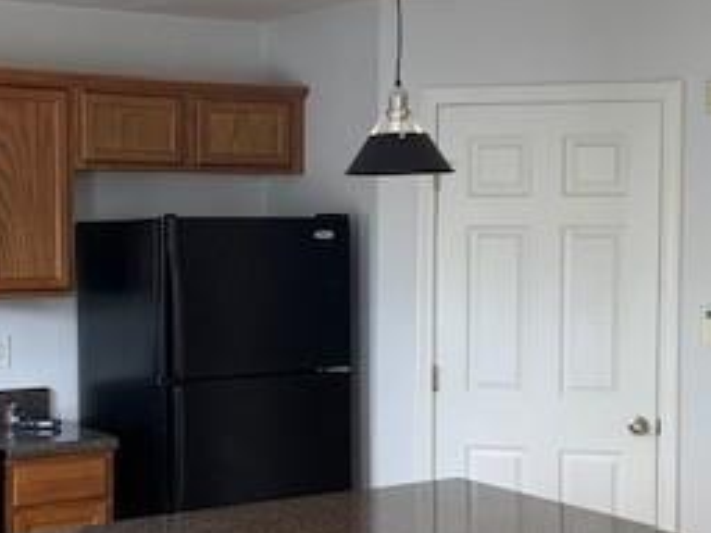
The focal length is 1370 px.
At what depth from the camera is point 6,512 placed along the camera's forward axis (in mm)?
4088

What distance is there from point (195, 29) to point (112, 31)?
1.12 ft

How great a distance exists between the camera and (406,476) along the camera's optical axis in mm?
4653

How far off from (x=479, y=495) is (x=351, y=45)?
78.9 inches

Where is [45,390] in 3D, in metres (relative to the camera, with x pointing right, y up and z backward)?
(-1.09, -0.43, -4.75)

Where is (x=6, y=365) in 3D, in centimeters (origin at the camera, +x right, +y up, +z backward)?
(-120, -34, -468)

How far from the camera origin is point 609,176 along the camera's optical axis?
450 cm

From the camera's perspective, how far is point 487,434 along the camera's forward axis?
15.1 ft

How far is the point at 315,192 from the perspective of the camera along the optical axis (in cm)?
497

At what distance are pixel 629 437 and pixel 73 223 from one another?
1.96 meters

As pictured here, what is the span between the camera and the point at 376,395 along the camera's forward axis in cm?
474

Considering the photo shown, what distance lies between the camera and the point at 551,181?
4.54 metres

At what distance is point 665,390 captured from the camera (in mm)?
4469

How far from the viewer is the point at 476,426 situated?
4.60 meters

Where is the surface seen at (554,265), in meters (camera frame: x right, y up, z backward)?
(0.65, 0.00, -4.54)

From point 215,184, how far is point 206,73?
1.36ft

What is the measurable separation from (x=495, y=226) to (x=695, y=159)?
0.66m

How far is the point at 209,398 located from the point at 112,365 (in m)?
0.43
